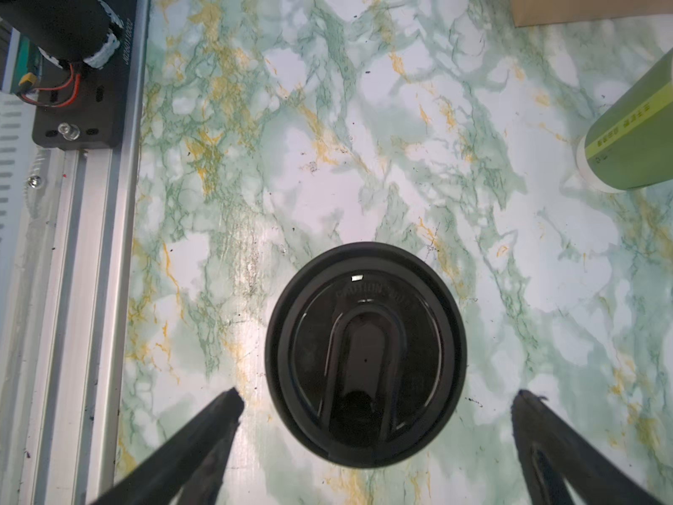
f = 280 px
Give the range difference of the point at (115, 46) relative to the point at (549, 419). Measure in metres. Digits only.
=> 0.198
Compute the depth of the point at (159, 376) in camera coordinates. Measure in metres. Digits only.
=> 0.238
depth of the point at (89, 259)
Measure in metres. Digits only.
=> 0.257
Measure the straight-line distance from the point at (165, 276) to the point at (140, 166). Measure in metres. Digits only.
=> 0.096
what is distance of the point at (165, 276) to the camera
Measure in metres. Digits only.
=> 0.250
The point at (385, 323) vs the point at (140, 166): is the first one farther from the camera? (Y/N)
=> N
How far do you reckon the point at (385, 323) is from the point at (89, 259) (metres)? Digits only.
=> 0.266
